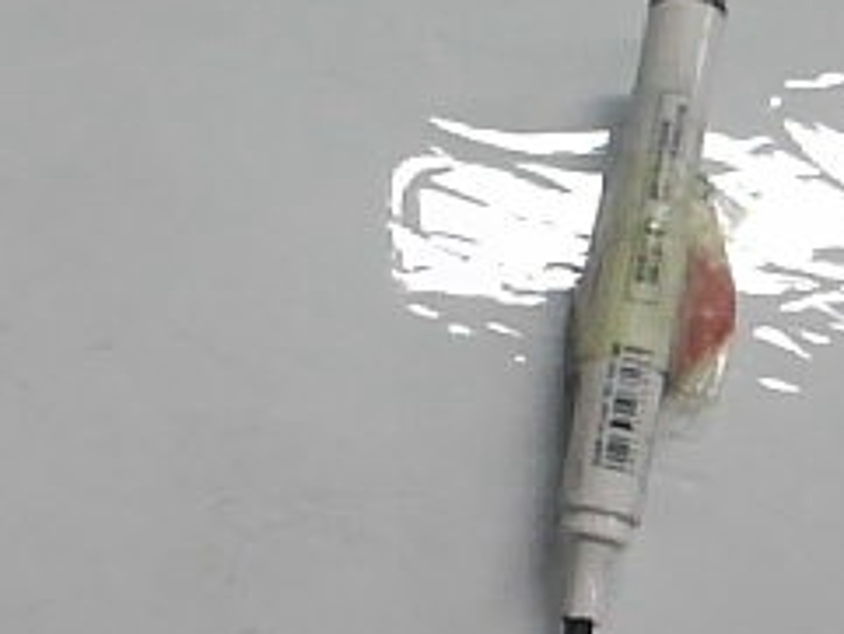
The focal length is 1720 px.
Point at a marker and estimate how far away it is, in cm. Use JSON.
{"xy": [639, 253], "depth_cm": 32.7}
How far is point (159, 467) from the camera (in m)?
0.33
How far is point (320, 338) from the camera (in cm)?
34.5
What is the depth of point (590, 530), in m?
0.31
